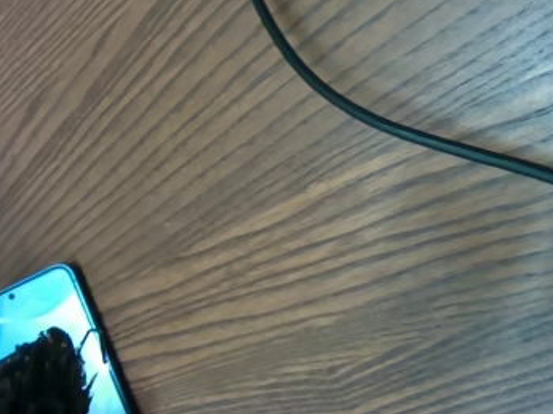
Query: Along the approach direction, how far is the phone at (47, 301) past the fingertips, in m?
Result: 0.169
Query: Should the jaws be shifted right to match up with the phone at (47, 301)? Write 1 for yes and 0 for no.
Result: 0
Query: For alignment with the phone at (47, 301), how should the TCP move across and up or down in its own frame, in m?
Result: left 0.178 / down 0.122
